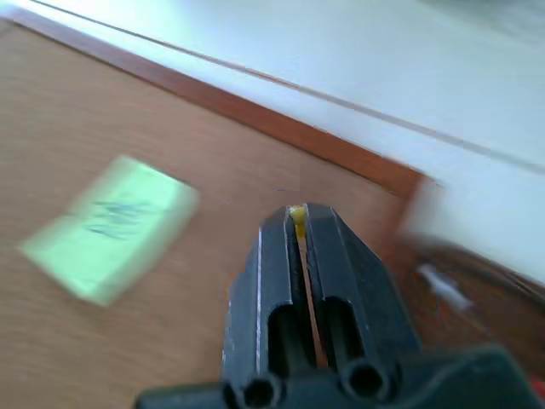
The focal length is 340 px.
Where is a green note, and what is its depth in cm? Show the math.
Pixel: (116, 230)
Opposite edges: (59, 280), (171, 178)
Apparent span = √((171 − 59)² + (280 − 178)²) = 151 px
True span ≈ 7.9 cm
Distance = focal length × true span ÷ apparent span = 340 × 7.9 ÷ 151 = 17.8 cm
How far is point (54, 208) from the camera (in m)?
0.193
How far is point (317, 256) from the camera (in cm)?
7.1
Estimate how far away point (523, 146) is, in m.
0.189
